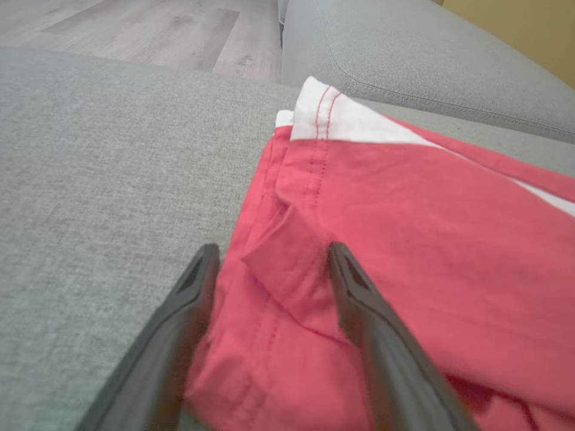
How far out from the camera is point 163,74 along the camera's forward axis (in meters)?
0.209

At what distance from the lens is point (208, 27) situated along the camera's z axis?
1512 mm

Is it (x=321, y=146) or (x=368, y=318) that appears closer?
(x=368, y=318)

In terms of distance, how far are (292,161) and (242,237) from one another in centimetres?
4.5

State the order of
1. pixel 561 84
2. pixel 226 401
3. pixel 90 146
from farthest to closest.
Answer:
pixel 561 84 → pixel 90 146 → pixel 226 401

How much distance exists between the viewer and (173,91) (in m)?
0.191

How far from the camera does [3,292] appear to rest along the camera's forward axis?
0.079 meters

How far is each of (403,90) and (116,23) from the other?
1.470 m

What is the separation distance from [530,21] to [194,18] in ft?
4.894

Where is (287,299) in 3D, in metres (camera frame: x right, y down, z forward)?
(0.000, 0.026, 0.090)

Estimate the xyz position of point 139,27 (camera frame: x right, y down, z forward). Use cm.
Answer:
(-67.5, -86.3, 132.5)

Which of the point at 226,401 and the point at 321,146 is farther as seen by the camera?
the point at 321,146

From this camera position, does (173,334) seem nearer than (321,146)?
Yes

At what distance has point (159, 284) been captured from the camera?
9.0 cm

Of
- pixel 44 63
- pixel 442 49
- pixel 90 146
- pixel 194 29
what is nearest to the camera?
pixel 90 146

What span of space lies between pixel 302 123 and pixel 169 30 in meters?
1.589

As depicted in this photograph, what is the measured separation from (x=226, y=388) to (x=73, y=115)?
0.158 m

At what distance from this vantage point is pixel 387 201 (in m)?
0.115

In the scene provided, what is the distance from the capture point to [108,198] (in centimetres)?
11.2

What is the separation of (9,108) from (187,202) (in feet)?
0.398

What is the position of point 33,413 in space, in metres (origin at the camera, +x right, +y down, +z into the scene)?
(-0.060, 0.047, 0.062)

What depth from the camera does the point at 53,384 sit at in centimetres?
6.7

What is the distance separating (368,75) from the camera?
16.88 inches
